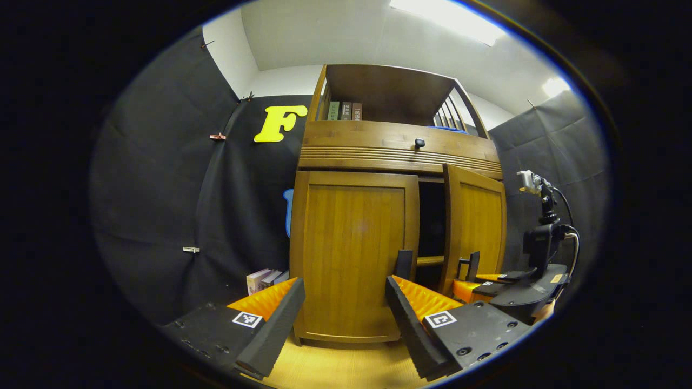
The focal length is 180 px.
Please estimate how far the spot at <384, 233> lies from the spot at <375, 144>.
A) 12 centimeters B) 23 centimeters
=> B
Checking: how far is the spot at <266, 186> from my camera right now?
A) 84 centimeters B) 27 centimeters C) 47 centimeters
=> A
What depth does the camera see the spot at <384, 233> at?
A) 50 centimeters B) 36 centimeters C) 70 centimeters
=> B
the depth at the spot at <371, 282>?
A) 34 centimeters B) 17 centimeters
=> A
